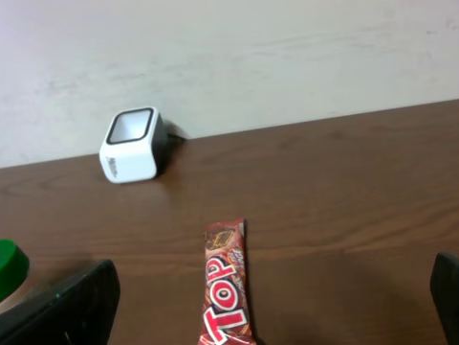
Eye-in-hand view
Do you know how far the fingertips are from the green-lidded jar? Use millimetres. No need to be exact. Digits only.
265

